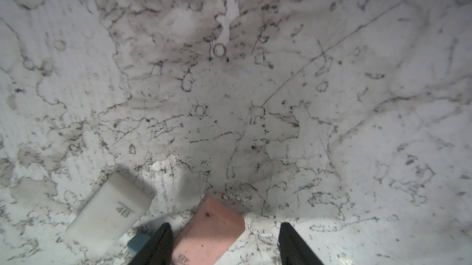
Input: Say whether the pink eraser @ (210, 239) is left of the gripper. Write 1 for yes and 0 for no.
Output: 1
Input: The white eraser @ (111, 208) is on the left or the right of the end effector? Tell me briefly.
Output: Easy: left.
